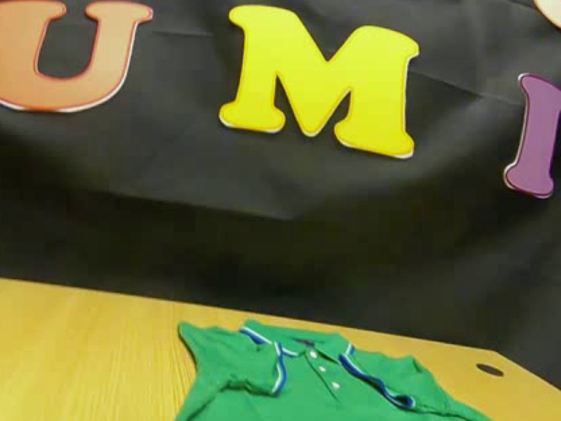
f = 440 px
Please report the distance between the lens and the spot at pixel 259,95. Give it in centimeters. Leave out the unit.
75.5
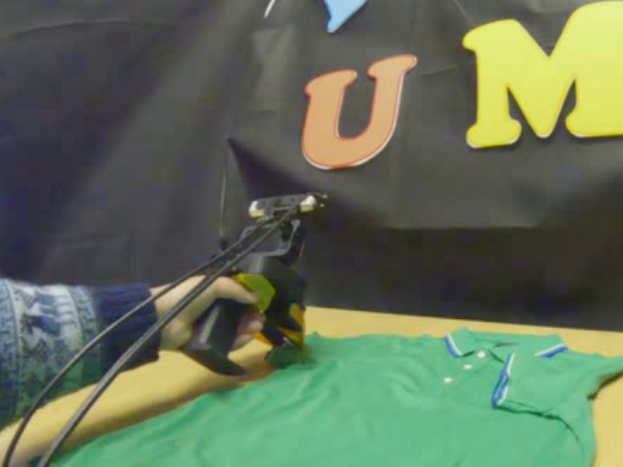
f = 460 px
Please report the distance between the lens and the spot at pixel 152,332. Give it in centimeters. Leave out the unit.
38.7
